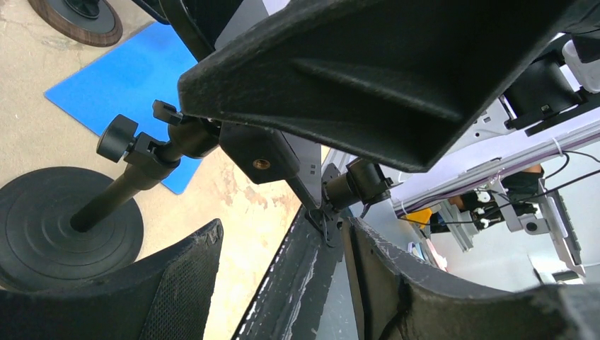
**Which vertical edge of the picture, right or left, is nearest to the stand near [84, 19]?**
Left

**From the middle of the image, which direction, right or left, should a sideways sweep go so that it reaches the border having never met the stand near [84, 19]?**
Right

